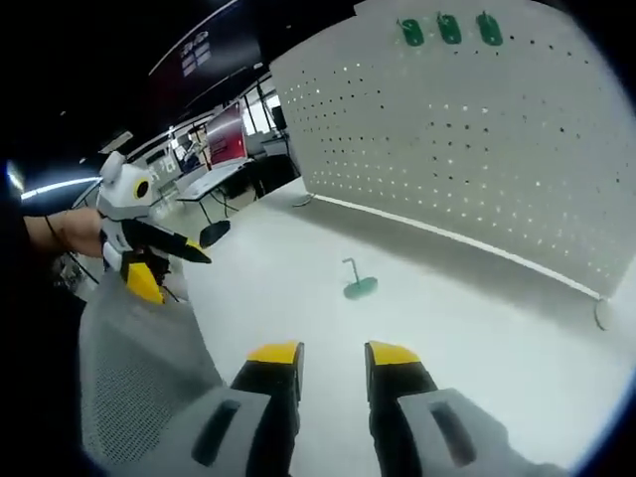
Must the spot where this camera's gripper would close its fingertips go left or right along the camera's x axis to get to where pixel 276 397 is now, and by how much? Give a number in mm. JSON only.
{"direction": "left", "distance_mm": 30}

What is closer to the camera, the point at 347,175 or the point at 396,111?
the point at 396,111

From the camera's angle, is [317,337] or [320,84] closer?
[317,337]

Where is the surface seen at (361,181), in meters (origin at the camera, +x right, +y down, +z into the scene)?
(0.058, -0.121, 0.390)

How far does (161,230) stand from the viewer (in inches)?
8.72

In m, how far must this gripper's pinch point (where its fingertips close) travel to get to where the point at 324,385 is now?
0.102

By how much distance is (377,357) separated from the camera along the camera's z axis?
8.7 cm

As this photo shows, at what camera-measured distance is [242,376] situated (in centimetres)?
6.3

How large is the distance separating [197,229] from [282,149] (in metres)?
1.645

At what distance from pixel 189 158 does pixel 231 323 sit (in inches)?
188.47

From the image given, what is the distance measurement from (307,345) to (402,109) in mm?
333

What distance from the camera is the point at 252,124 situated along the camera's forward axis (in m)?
4.642

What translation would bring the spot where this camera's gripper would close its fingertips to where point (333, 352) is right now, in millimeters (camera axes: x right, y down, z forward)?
(-9, 62, 79)

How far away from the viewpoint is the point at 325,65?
0.872 ft

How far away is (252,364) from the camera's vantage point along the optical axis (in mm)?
73

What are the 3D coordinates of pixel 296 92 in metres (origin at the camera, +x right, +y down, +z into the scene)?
(-0.072, -0.316, 0.352)

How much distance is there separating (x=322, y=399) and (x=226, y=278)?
0.917ft

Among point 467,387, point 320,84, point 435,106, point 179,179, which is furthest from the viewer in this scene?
point 179,179

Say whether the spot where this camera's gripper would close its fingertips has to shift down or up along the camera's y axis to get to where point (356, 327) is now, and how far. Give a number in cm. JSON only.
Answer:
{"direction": "down", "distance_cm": 4.0}

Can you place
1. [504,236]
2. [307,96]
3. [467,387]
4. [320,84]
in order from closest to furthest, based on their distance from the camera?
[467,387]
[504,236]
[320,84]
[307,96]

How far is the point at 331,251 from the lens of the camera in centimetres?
34.8

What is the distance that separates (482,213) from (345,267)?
0.221 m

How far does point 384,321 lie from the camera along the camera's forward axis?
225 mm

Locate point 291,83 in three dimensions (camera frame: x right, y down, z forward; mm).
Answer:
(-84, -339, 343)

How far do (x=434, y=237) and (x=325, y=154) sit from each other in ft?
0.888

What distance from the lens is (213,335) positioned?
0.824 feet

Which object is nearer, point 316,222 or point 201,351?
point 201,351
